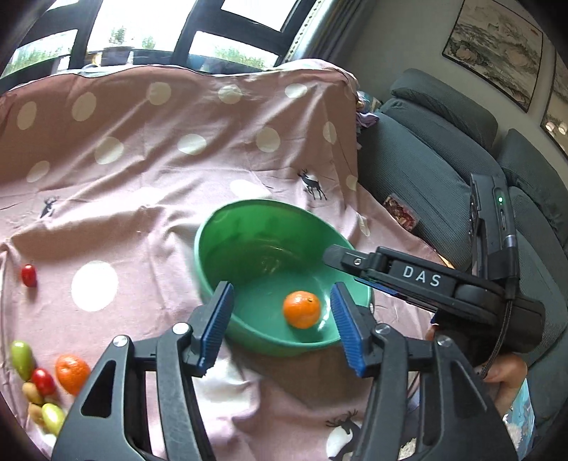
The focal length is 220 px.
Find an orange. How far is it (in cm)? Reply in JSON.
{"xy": [300, 307], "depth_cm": 22.8}
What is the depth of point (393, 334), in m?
0.071
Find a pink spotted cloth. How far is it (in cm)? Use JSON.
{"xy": [137, 154], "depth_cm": 34.1}
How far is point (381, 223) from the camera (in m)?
0.603
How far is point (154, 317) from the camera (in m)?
0.184
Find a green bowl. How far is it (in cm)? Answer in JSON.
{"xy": [267, 247], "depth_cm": 32.2}
